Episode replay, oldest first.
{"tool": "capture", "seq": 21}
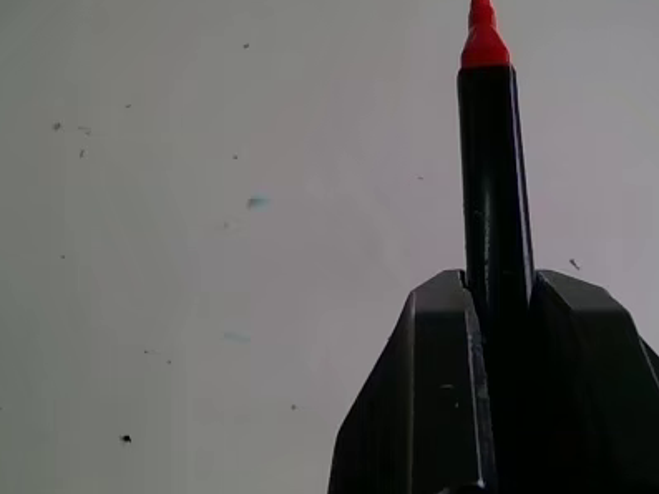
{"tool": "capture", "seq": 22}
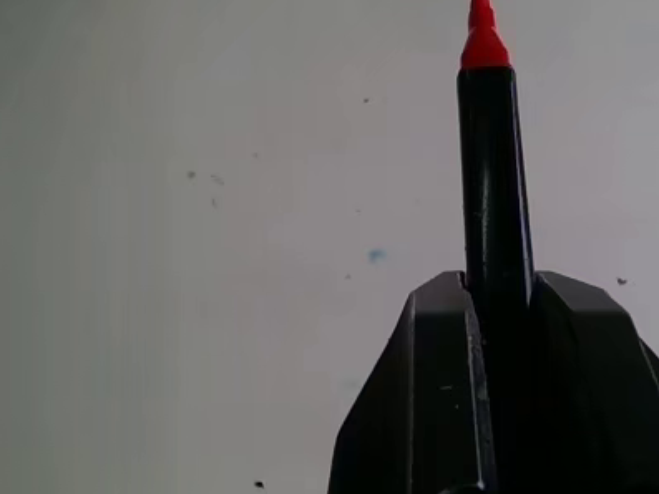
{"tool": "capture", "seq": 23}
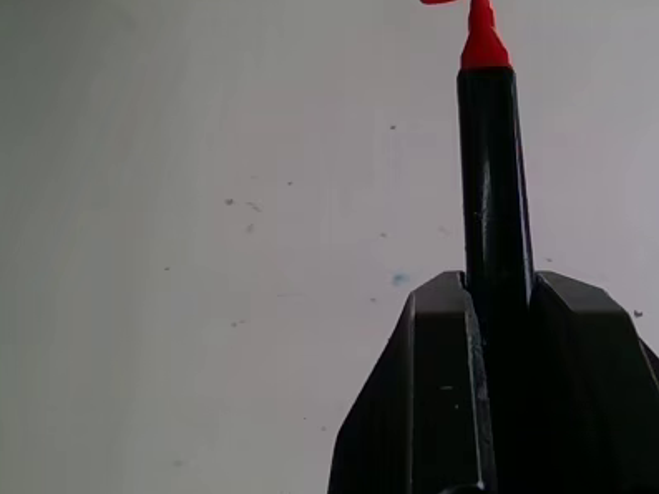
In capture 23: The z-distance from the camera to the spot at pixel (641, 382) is 6 centimetres.
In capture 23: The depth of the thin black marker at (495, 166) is 9 centimetres.
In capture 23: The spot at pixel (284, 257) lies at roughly 20 centimetres from the camera.
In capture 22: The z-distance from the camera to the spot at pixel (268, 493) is 16 centimetres.
